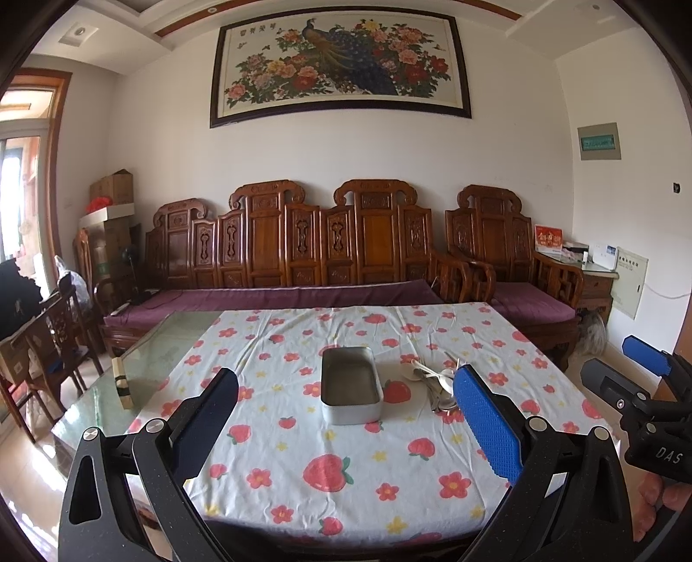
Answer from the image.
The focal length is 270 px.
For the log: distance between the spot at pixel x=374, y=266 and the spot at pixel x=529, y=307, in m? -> About 0.94 meters, straight-line.
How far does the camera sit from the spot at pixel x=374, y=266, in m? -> 1.62 meters or so.
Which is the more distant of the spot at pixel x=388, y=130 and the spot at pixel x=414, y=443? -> The spot at pixel x=388, y=130, I'd say.
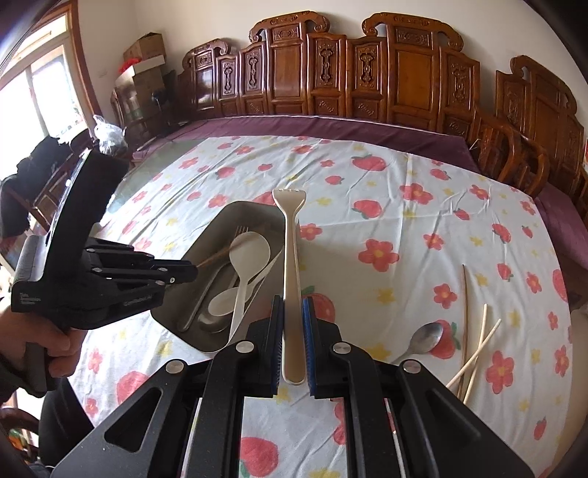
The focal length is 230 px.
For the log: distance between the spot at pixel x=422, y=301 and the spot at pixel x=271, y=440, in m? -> About 0.23 meters, straight-line.
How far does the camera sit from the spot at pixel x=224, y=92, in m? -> 1.26 meters or so.
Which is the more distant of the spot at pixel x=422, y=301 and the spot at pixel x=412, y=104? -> The spot at pixel x=412, y=104, I'd say.
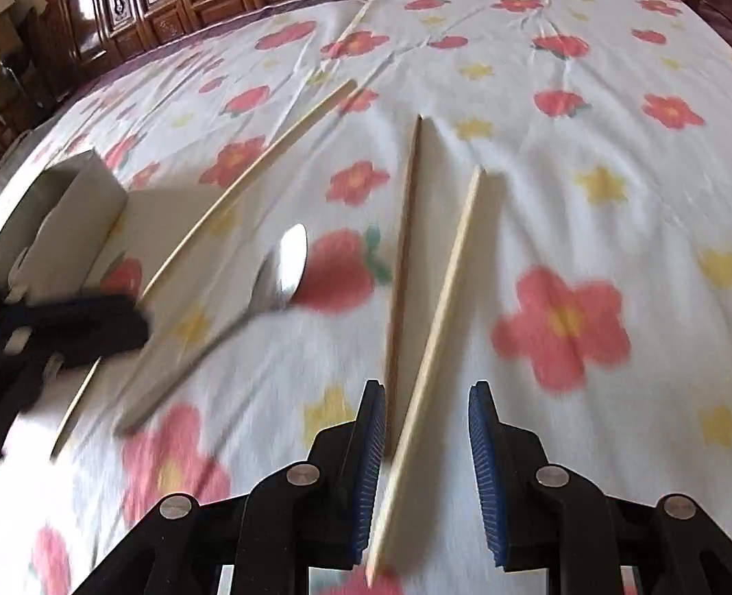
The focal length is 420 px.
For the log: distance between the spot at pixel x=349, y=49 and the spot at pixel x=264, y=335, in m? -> About 0.30 meters, straight-line.
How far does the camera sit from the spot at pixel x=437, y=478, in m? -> 0.13 meters or so.
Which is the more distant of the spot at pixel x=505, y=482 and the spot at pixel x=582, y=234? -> The spot at pixel x=582, y=234, I'd say.
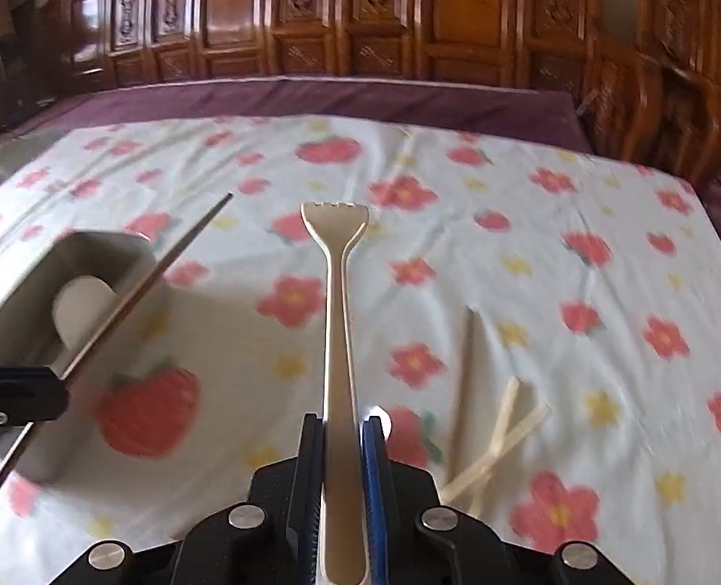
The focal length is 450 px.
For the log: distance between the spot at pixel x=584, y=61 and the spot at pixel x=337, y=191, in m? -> About 0.91 meters, straight-line.
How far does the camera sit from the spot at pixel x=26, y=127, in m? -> 1.22 meters or so.
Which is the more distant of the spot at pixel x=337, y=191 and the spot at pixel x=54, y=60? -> The spot at pixel x=54, y=60, I'd say.
